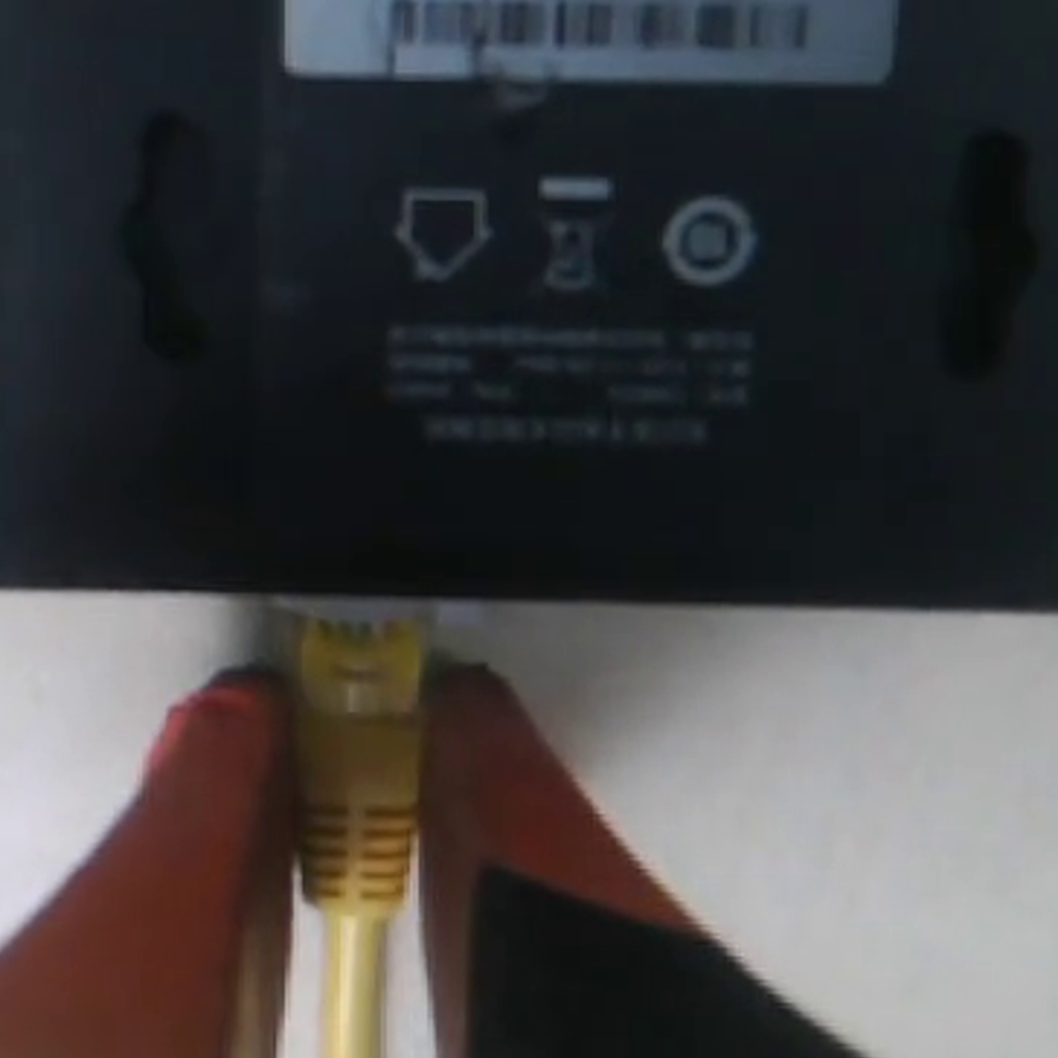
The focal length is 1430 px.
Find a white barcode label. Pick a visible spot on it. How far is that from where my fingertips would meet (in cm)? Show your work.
Where the fingertips would meet: pixel (363, 772), depth ≈ 12.0 cm
White barcode label: pixel (539, 7), depth ≈ 8.7 cm
Ahead = object depth - fingertip depth = 8.7 - 12.0 = -3.3 cm
Right of the fingertips ≈ 1.0 cm
Down from the fingertips ≈ -5.5 cm
Distance = √(ahead² + right² + down²) = √((-3.3)² + 1.0² + (-5.5)²) = 6.5 cm
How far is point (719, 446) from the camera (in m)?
0.092
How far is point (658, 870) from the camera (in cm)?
12.7
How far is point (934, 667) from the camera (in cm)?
12.5
